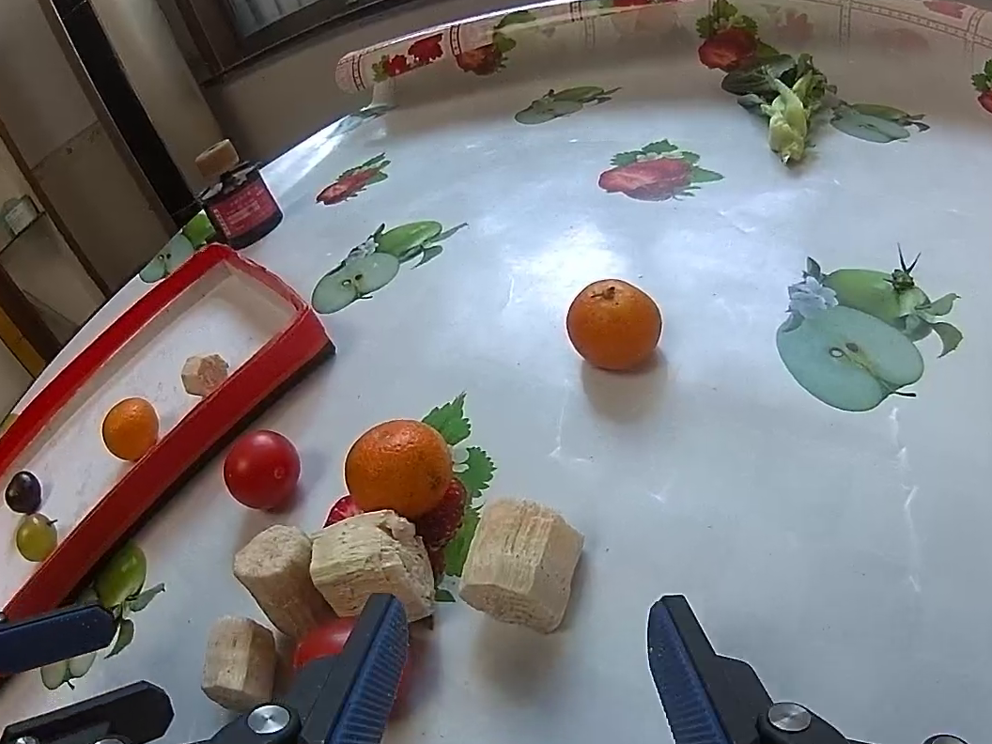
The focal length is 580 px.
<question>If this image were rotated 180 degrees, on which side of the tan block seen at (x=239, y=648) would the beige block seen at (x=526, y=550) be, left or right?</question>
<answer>left</answer>
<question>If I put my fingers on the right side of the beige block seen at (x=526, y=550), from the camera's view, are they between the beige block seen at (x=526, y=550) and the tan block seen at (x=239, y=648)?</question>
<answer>no</answer>
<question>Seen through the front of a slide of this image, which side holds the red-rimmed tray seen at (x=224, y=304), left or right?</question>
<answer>left</answer>
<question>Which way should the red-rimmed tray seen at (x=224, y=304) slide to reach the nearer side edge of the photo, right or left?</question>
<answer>left</answer>
